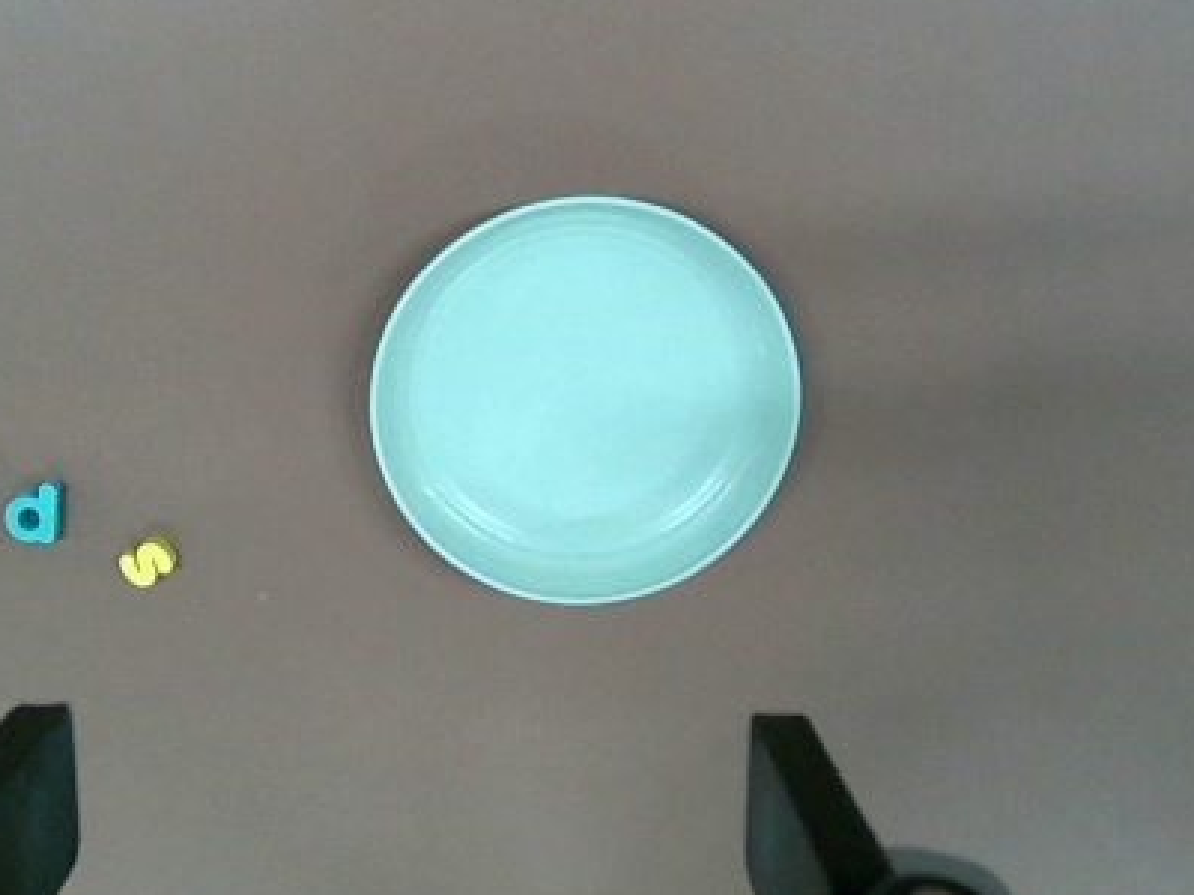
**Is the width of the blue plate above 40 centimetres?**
nope

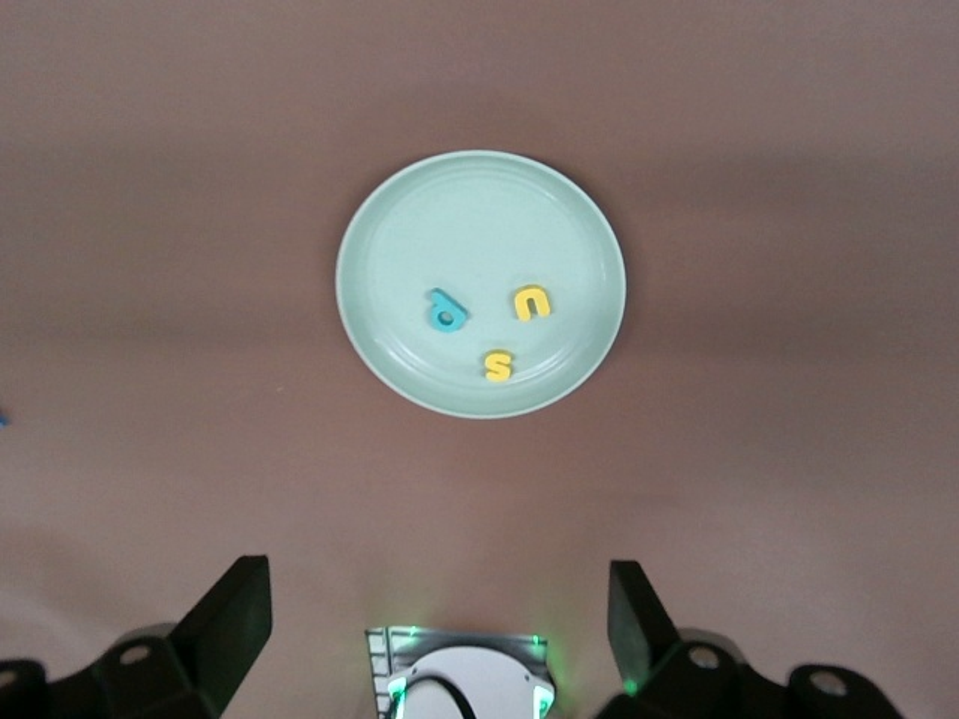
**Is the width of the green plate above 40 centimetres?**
nope

